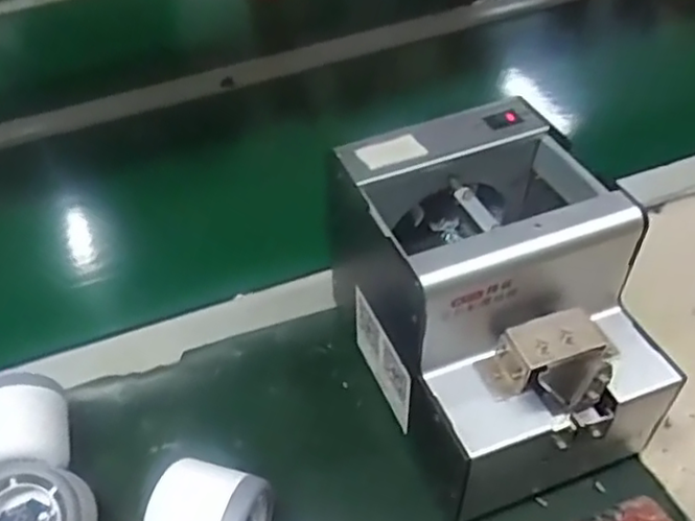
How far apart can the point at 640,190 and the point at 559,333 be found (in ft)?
0.895

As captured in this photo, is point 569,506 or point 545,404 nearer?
point 545,404

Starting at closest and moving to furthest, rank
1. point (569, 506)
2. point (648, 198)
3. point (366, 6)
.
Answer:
point (569, 506), point (648, 198), point (366, 6)

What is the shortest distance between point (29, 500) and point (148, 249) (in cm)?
71.7

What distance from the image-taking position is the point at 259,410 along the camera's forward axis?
0.440 meters

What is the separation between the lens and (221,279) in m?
1.075

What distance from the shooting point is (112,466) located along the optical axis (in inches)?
16.14

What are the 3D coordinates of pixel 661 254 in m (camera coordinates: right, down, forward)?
(0.227, -0.004, 0.518)

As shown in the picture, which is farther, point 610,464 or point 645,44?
point 645,44

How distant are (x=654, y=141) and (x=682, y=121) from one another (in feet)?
0.181

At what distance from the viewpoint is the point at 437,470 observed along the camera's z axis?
0.405 m

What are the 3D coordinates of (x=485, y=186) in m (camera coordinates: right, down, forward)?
(0.081, -0.044, 0.412)

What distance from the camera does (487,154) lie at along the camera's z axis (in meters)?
0.391

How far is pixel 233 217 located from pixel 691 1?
0.681 meters

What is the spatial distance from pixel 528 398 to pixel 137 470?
0.773 ft

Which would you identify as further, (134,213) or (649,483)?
(134,213)

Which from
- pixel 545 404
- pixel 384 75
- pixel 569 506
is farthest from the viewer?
pixel 384 75

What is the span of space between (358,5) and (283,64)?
0.844 feet

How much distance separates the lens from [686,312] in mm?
485

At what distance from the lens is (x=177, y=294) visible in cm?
107.5

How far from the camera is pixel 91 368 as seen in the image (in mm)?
476

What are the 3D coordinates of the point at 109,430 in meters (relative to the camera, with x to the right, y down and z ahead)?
(-0.151, 0.108, 0.421)

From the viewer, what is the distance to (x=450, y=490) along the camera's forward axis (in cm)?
39.9
